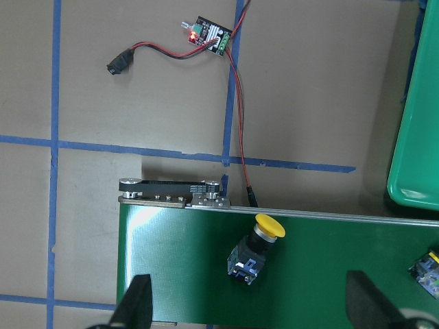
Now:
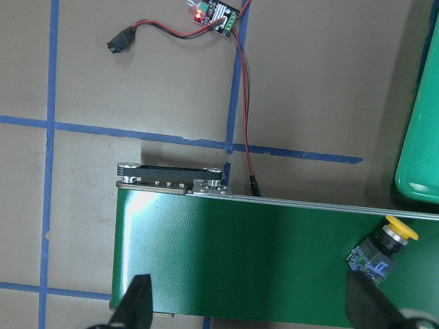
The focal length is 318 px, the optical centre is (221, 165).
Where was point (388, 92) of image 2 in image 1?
[377, 103]
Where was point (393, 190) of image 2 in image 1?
[386, 197]
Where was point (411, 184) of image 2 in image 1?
[403, 190]
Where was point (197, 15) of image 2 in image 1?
[192, 36]
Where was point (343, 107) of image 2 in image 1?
[334, 118]
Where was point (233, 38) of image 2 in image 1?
[227, 57]
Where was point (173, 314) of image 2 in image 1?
[175, 323]
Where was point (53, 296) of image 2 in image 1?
[60, 307]
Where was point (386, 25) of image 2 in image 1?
[373, 40]
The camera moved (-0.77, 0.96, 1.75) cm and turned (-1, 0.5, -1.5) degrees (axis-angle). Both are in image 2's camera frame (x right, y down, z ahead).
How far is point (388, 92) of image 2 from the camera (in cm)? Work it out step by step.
In image 1: (377, 103)
Lens distortion: small
Without the rotation = (377, 103) rotated by (1, -0.5, 1.5) degrees = (376, 102)
Disparity in x = 376 − 388 = -12 px
Pixels from centre = 376 − 221 = 155 px
Depth = (focal length × move right − pixels from centre × move ahead) ÷ disparity = (318 × (-0.77) − 155 × 1.75) ÷ (-12) = (-244.86 − 271.25) ÷ (-12) = -516.11 ÷ (-12) = 43.0 cm
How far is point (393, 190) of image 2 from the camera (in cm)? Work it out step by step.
In image 1: (386, 197)
Lens distortion: small
Without the rotation = (386, 197) rotated by (1, -0.5, 1.5) degrees = (381, 196)
Disparity in x = 381 − 393 = -12 px
Pixels from centre = 381 − 221 = 160 px
Depth = (focal length × move right − pixels from centre × move ahead) ÷ disparity = (318 × (-0.77) − 160 × 1.75) ÷ (-12) = (-244.86 − 280) ÷ (-12) = -524.86 ÷ (-12) = 43.7 cm
